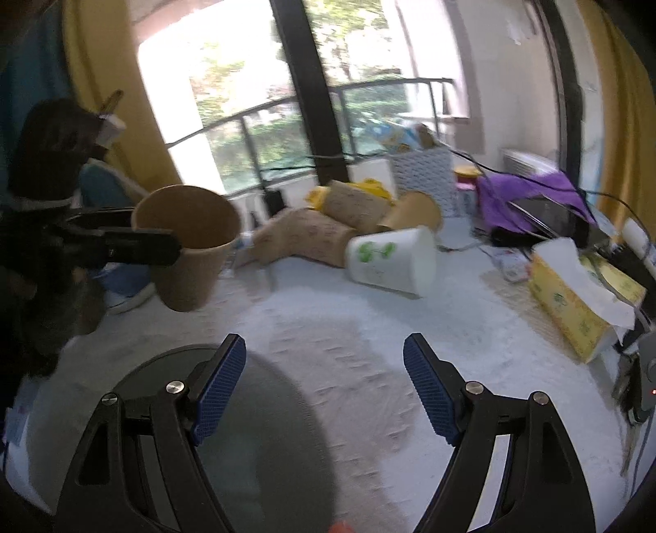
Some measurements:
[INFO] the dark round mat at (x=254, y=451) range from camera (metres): 0.156
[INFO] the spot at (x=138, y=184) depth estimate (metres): 0.370
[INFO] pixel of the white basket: (x=422, y=176)
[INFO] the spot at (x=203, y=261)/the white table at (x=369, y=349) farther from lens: white table at (x=369, y=349)
